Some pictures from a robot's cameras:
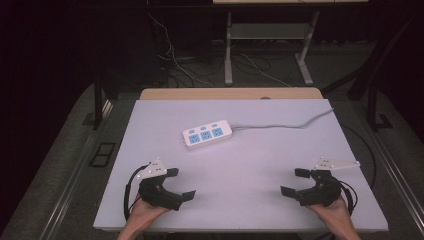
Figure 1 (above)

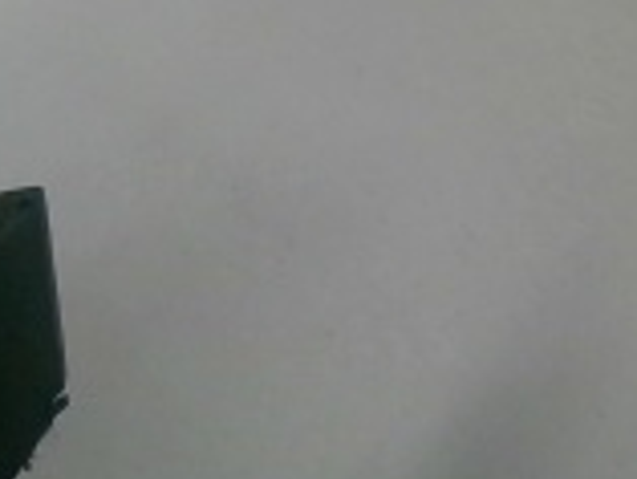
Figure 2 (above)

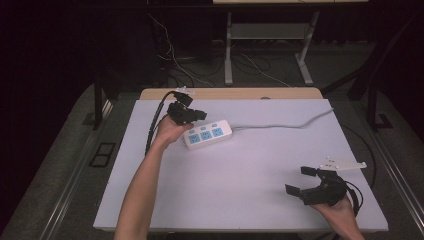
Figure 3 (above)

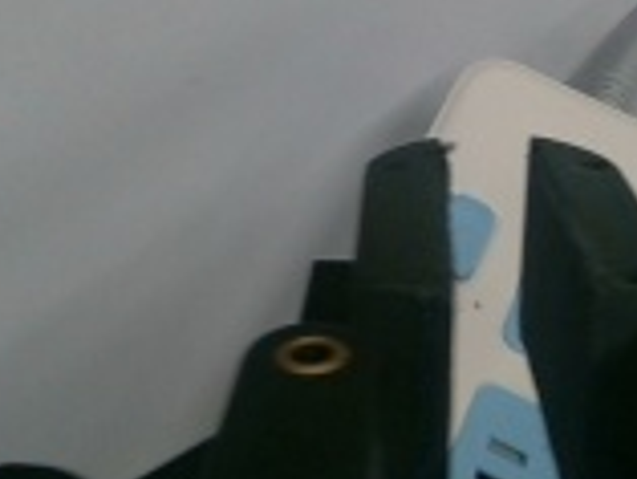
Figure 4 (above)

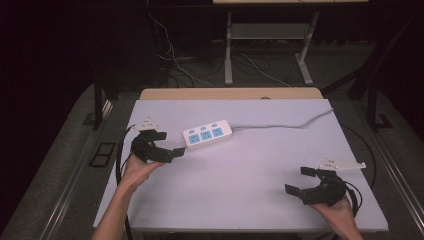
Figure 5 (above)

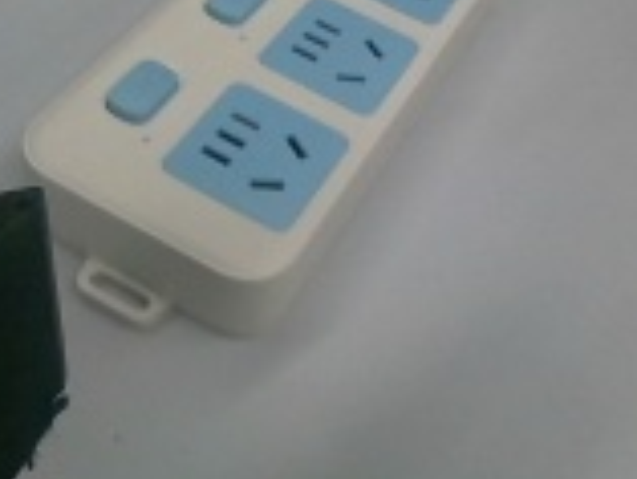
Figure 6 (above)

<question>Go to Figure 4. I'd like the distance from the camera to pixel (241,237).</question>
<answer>Pixel (241,237) has a depth from the camera of 21.0 cm.</answer>
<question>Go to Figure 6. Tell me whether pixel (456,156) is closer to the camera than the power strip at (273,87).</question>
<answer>No</answer>
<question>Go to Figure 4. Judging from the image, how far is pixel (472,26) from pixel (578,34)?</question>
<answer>Going straight from pixel (472,26) to pixel (578,34) covers 3.2 cm.</answer>
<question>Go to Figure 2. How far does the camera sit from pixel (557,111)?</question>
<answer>The distance between the lens and pixel (557,111) is 22.9 cm.</answer>
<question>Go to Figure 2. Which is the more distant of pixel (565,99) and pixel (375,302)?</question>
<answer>Of pixel (565,99) and pixel (375,302), the more distant from the viewpoint is pixel (565,99).</answer>
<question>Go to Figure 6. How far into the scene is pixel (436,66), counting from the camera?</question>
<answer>The camera's distance to pixel (436,66) comes out to 24.8 cm.</answer>
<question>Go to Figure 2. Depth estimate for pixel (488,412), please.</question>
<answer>The camera is separated from pixel (488,412) by 17.5 cm.</answer>
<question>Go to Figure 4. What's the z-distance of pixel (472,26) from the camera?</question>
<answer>The scene depth at pixel (472,26) is 24.2 cm.</answer>
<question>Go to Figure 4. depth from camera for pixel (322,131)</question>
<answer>The estimated depth of pixel (322,131) from the camera is 22.4 cm.</answer>
